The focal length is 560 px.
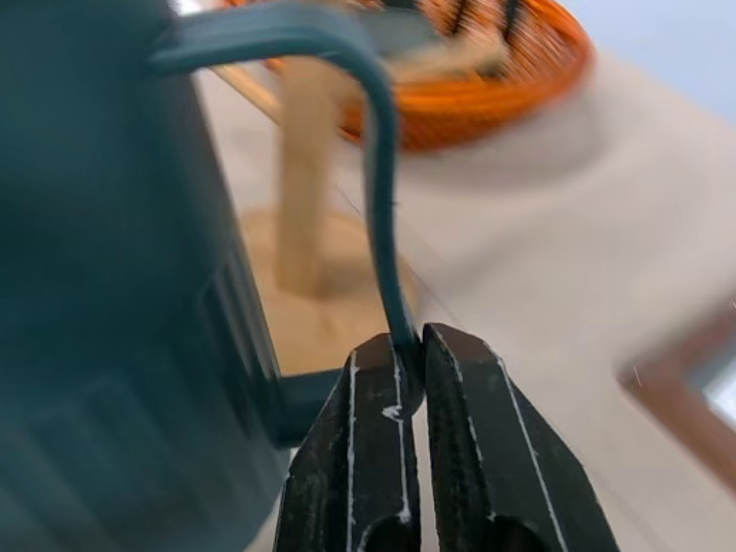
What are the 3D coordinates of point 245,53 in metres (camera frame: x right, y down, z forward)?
(-0.014, -0.025, 0.063)

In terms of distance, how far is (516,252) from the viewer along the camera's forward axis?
0.31 m

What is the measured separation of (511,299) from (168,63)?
9.58 inches

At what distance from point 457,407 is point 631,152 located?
15.11 inches

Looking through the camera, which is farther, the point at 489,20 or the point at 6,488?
the point at 489,20

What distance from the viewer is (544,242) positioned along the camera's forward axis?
31.7 cm

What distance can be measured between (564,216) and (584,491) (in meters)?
0.30

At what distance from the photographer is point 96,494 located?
80 millimetres

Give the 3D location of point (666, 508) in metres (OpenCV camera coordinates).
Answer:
(0.114, 0.089, 0.213)

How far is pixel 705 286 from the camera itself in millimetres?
301

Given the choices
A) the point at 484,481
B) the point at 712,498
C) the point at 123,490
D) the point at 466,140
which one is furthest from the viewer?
the point at 466,140

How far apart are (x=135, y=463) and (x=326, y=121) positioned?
0.485 feet

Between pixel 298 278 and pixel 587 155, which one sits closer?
pixel 298 278

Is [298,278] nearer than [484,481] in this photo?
No

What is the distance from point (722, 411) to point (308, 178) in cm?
20.2

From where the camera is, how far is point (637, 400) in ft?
0.81

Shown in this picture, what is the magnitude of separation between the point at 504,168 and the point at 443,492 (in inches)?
12.51

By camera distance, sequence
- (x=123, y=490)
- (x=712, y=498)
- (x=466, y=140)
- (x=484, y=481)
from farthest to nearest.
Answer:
(x=466, y=140)
(x=712, y=498)
(x=123, y=490)
(x=484, y=481)

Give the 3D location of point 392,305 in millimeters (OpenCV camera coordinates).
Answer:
(4, 5, 89)

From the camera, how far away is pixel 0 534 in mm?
77

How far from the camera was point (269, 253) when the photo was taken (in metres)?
0.27

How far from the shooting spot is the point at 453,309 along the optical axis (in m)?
0.27

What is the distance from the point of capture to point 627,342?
0.880 ft
